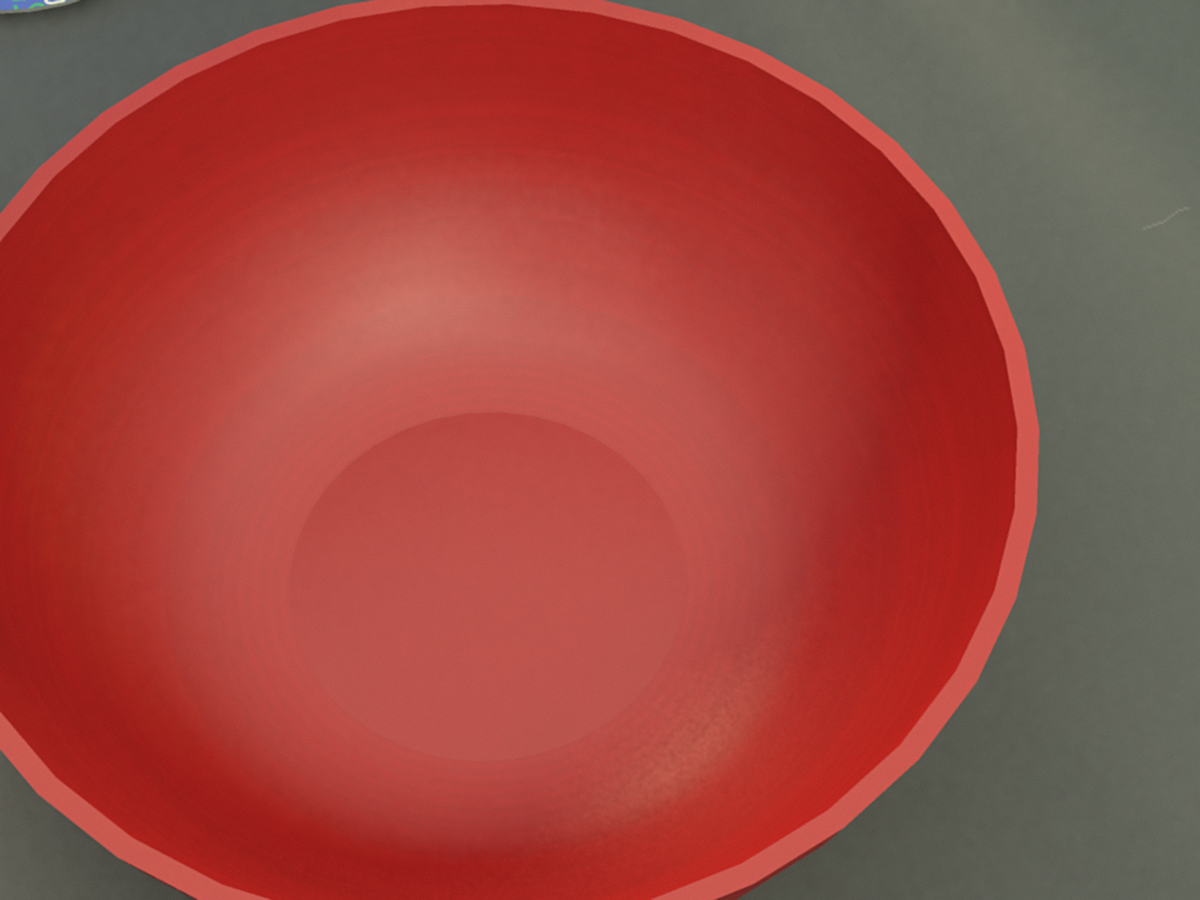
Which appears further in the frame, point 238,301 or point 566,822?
point 238,301

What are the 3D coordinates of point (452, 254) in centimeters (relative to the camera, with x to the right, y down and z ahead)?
(-2.5, -3.3, 37.3)

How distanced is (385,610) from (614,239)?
74mm

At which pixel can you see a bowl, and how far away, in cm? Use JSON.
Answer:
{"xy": [493, 461], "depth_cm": 36.6}

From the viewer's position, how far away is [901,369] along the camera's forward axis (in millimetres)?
343

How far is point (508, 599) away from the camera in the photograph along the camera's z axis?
35.2 cm

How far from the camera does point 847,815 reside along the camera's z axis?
279 mm

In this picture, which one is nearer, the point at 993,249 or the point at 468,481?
the point at 468,481

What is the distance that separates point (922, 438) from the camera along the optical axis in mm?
337

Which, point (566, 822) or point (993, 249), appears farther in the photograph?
point (993, 249)

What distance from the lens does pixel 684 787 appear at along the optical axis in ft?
1.078

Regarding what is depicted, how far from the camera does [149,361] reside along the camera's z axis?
354 millimetres

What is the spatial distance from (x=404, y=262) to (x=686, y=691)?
0.088 meters

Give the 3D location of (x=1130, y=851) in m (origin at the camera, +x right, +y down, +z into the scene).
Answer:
(0.081, 0.061, 0.335)

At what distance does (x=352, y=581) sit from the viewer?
35.4 centimetres

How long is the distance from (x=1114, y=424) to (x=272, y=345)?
143mm

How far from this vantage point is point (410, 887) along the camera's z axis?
0.312 m
